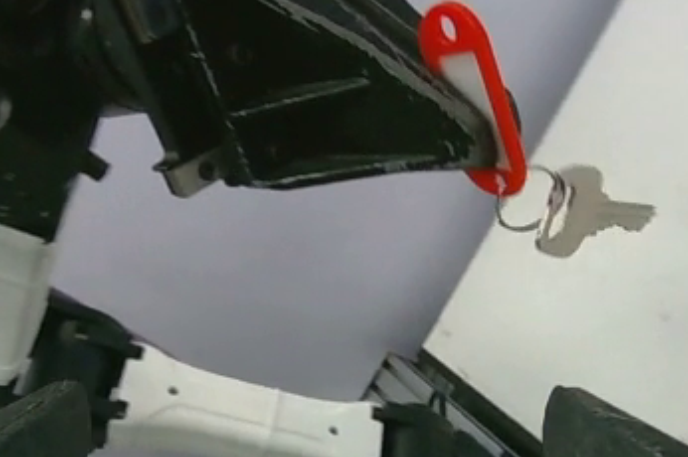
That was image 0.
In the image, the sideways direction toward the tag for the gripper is right.
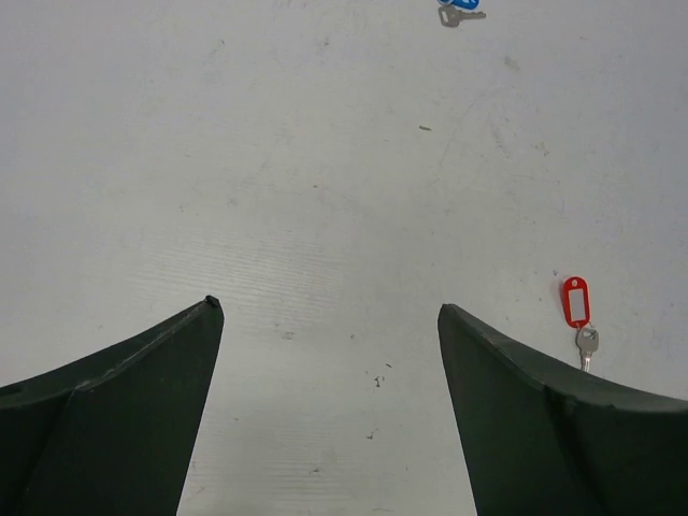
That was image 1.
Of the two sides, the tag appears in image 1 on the right.
